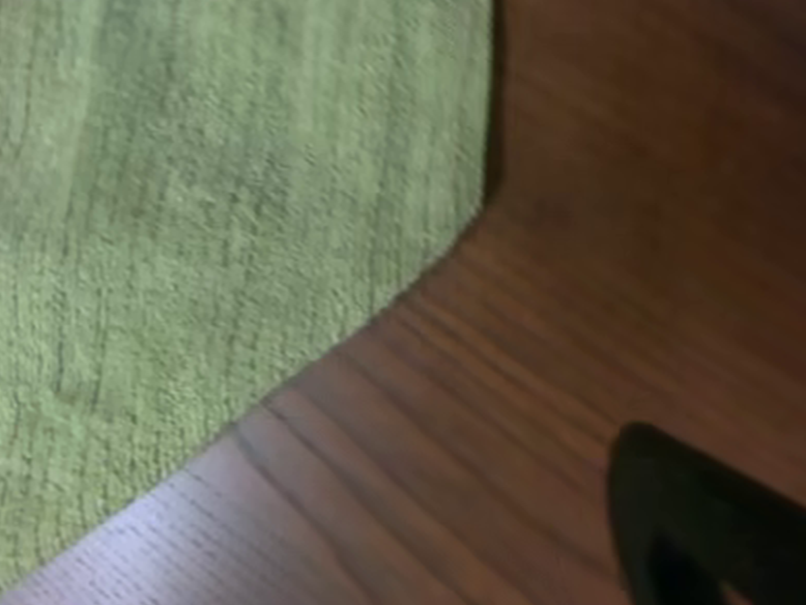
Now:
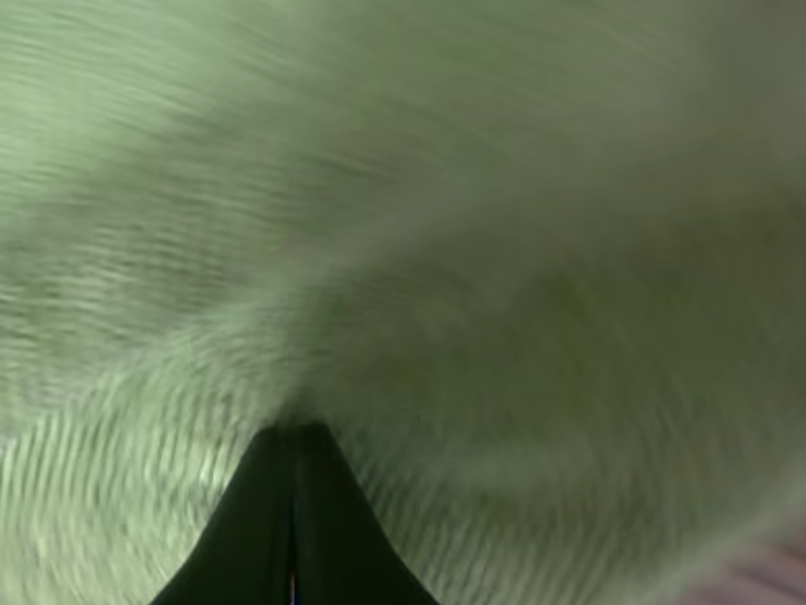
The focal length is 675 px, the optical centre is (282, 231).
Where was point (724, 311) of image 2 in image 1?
[800, 422]
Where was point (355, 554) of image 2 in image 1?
on the gripper
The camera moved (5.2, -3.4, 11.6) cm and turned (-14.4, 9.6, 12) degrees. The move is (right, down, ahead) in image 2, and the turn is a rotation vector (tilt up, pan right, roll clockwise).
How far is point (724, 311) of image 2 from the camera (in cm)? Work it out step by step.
Same point in image 1: (800, 422)
Lens distortion: too large to triangulate
Depth by eye ≈ 8.8 cm
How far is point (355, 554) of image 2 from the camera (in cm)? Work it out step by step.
Same point in image 1: it moves with the camera, so can't triangulate
Depth by eye ≈ 6.0 cm
